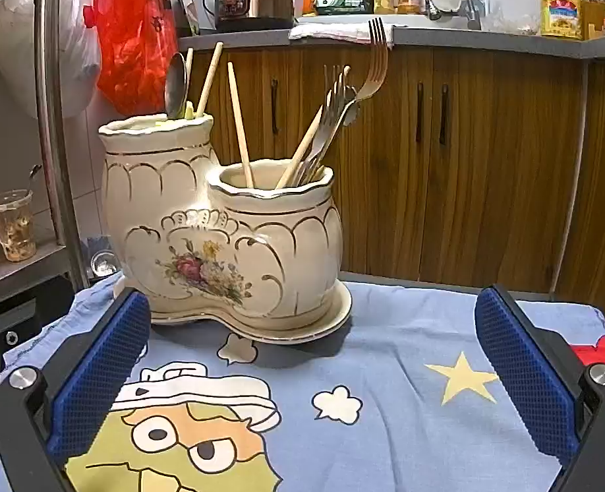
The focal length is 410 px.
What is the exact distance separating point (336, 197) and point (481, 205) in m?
0.399

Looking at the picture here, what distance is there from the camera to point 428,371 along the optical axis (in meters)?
0.249

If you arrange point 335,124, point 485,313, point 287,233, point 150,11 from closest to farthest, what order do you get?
point 485,313, point 287,233, point 335,124, point 150,11

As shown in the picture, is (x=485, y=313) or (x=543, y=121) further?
(x=543, y=121)

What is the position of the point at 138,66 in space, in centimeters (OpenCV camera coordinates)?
(-40.6, -42.4, 86.5)

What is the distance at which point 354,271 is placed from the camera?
1.207 meters

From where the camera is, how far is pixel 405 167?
3.341 ft

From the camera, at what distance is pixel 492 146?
913mm

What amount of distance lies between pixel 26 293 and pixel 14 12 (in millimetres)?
589

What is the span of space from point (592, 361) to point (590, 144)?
2.517 ft

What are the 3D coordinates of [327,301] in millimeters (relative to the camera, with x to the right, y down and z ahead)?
(17, 38, 276)

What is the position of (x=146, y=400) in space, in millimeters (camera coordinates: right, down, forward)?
(-96, 99, 228)

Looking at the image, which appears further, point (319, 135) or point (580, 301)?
point (580, 301)

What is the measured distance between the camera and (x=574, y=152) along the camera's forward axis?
0.838 m

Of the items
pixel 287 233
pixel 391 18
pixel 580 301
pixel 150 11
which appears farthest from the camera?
pixel 391 18

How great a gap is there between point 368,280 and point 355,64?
0.617 metres

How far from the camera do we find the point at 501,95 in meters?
0.853

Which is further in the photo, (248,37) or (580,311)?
(248,37)

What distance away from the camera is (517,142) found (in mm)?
885

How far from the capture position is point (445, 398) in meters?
0.225

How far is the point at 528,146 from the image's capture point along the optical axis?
2.883ft

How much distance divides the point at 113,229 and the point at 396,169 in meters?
0.882
